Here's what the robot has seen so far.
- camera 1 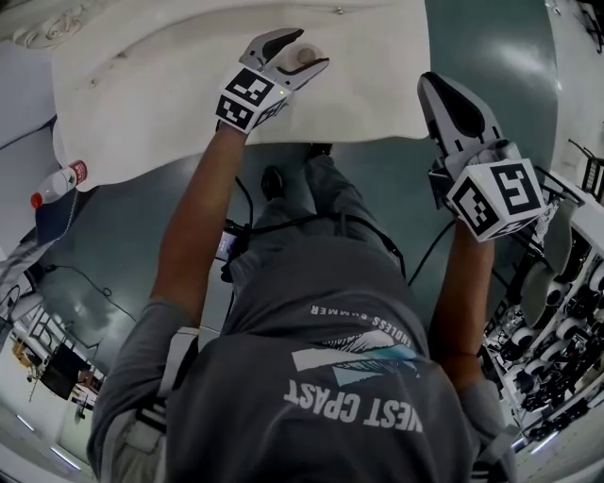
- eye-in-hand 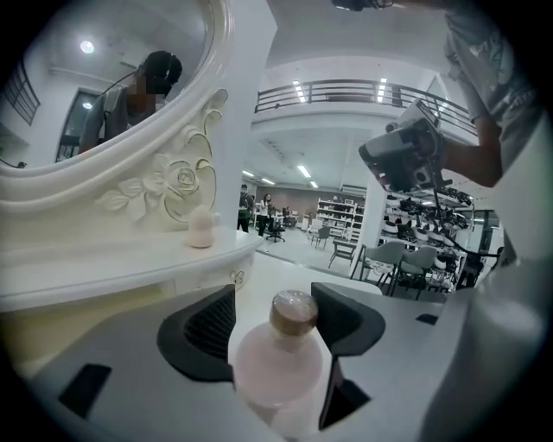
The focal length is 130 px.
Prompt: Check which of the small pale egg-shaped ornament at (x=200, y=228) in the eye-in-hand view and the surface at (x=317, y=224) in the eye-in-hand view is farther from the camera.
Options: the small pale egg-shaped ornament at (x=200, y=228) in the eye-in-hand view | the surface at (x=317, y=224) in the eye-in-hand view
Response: the surface at (x=317, y=224) in the eye-in-hand view

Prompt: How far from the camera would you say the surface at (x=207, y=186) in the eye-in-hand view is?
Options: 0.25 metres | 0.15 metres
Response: 0.25 metres

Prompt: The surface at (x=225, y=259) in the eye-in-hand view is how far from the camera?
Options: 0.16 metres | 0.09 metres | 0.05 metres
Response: 0.16 metres

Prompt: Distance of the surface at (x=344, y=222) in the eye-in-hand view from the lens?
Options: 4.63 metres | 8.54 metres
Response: 4.63 metres

